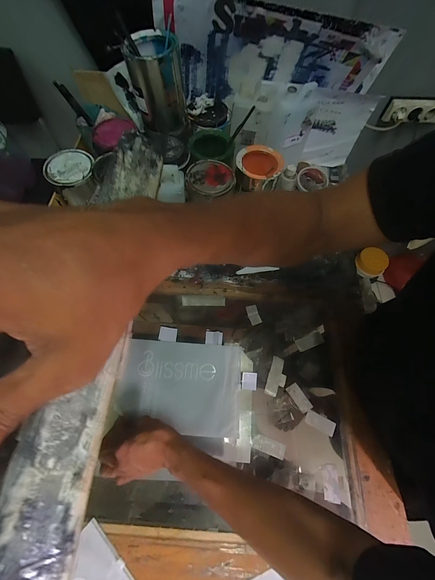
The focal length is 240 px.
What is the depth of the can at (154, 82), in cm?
53.0
